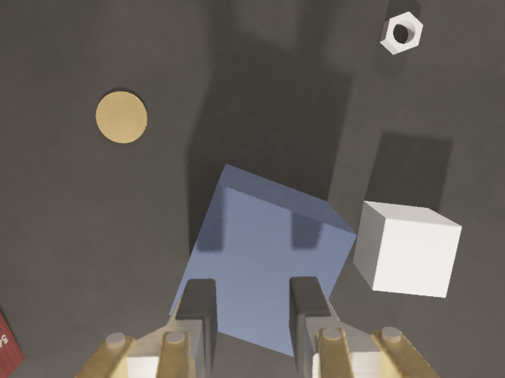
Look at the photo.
**Question:** In the hand cam, gripper up or down to aim squarely at the cube at (264, 253)? Reply in plain English.
**Answer:** Looks like up.

**Question:** How far are the tips of the gripper jaws from the cube at (405, 249)? Give it in millimetres. Reply in plain English.
**Answer:** Distance is 83 mm.

**Question:** Which direction and how far sideways to align the fingertips with the coin? Give it in millimetres. Reply in plain English.
**Answer:** 65 mm left or so.

**Question:** How much more must the gripper move forward for its fingers to be level with the cube at (264, 253)? Give it in millimetres. Reply in plain English.
**Answer:** That'd be 21 mm.

**Question:** Can you confirm the jaws are lined up with the spot at pixel (443, 81) to within 51 mm? Yes or no?
**Answer:** No.

**Question:** How much reach is still needed along the approach axis to get level with the nut? Give it in millimetres. Reply in plain English.
**Answer:** About 77 mm.

